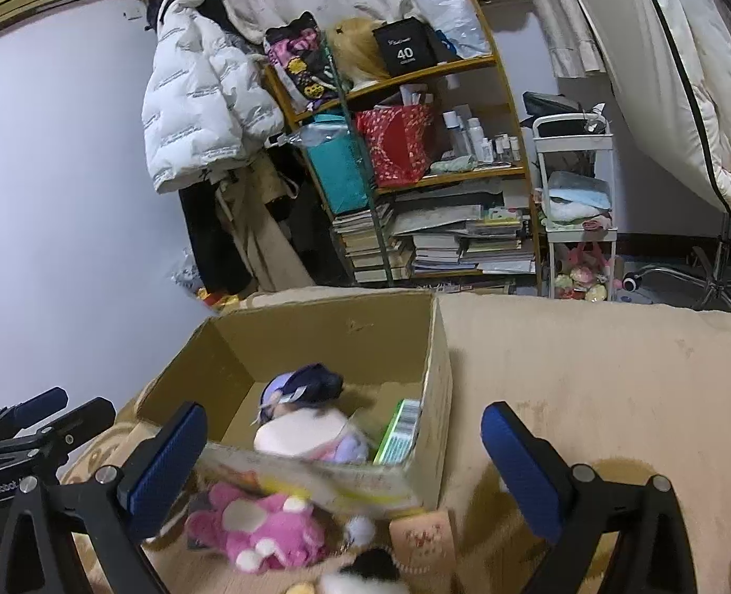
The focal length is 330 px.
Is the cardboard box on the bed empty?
No, there are a few things inside the box.
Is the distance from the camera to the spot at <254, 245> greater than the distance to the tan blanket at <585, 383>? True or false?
True.
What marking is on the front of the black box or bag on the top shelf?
The number 40 in white
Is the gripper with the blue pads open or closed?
Open
